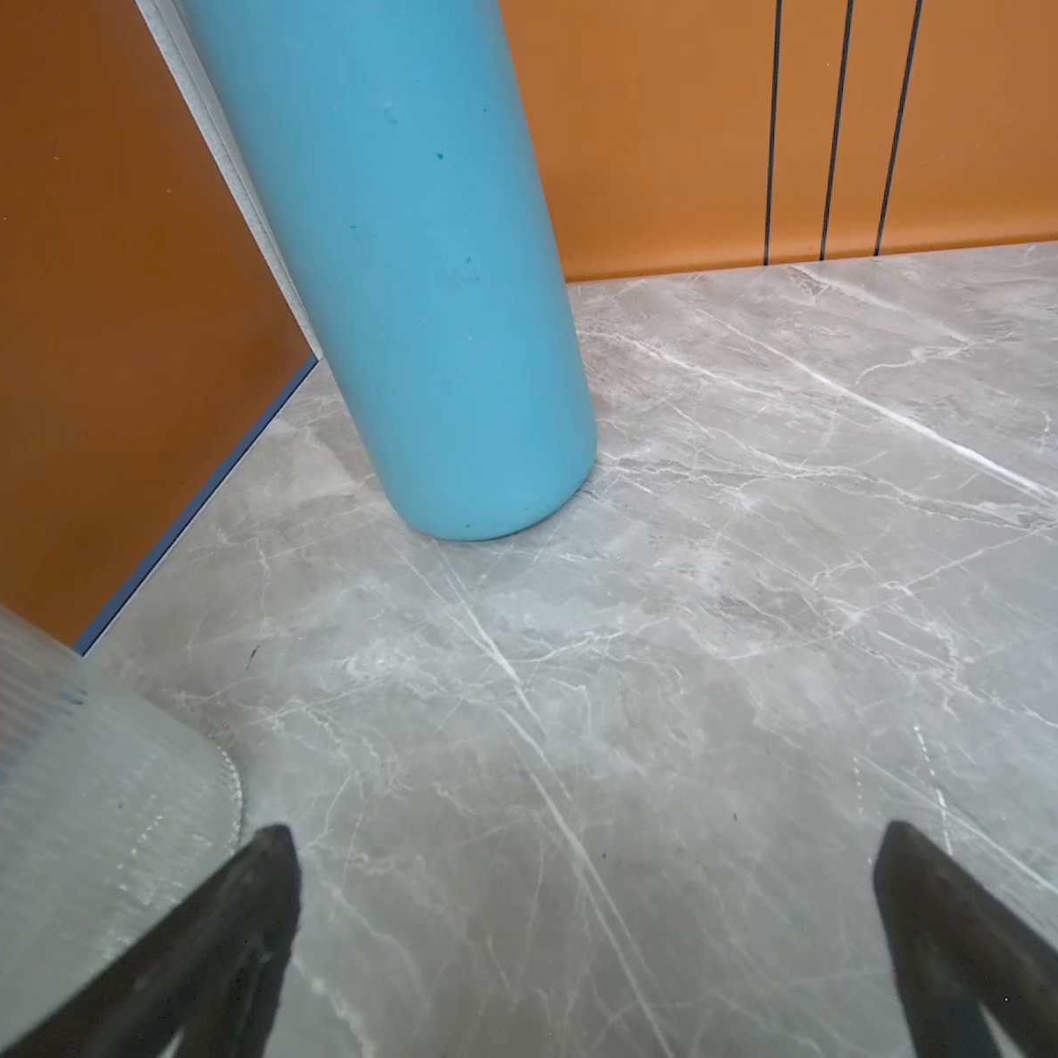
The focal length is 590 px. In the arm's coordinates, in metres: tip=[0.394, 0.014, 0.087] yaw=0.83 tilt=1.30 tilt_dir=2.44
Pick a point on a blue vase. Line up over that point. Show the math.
Blue vase: at (372, 104)
Spot straight below the gripper: (626, 980)
Error right in the picture ≈ -0.043 m
Error up in the picture ≈ 0.141 m
Picture right, in the arm's axes = (cos(yaw), sin(yaw)) = (cos(0.83), sin(0.83)) = (0.675, 0.738)
Picture up, in the arm's axes = (-sin(yaw), cos(yaw)) = (-0.738, 0.675)
Move = error right × picture right + error up × picture up = -0.043 × (0.675, 0.738) + 0.141 × (-0.738, 0.675) = (-0.133, 0.063) m
New position = tip + move = (0.394, 0.014) + (-0.133, 0.063) = (0.261, 0.077) m
Distance to move = √((-0.133)² + 0.063²) = 0.147 m
Already lined up (within 0.02 m)? 0.147 ≥ 0.02, so no
